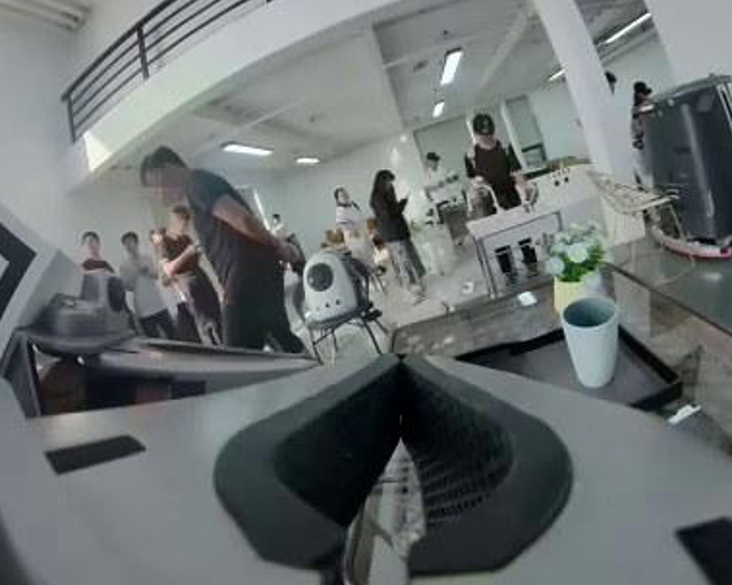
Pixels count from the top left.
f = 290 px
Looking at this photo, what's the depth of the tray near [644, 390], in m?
About 0.313 m.
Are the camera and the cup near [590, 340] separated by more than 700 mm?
No.
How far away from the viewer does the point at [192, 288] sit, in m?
About 2.758 m.
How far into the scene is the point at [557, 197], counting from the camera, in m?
About 4.048 m.
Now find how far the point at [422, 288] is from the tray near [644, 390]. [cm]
About 322.6 cm.
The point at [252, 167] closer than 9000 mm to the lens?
Yes.
